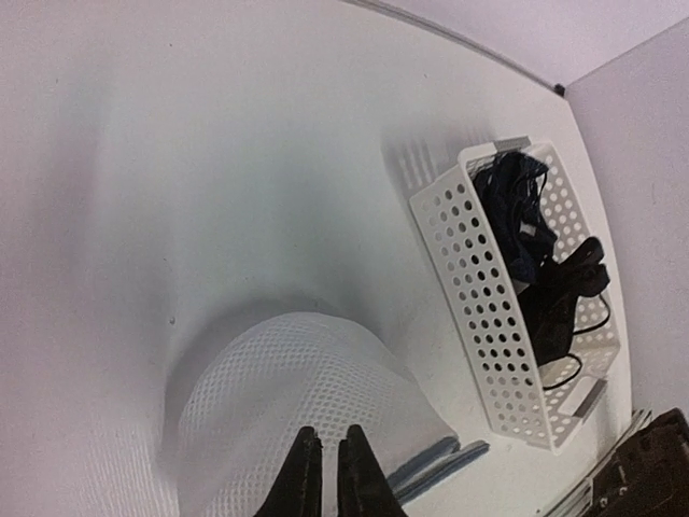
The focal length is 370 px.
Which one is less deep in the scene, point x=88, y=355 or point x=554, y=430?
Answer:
point x=88, y=355
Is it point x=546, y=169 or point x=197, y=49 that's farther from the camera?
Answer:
point x=546, y=169
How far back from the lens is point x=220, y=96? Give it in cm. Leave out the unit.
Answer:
28.4
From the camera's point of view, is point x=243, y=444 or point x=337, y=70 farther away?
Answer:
point x=337, y=70
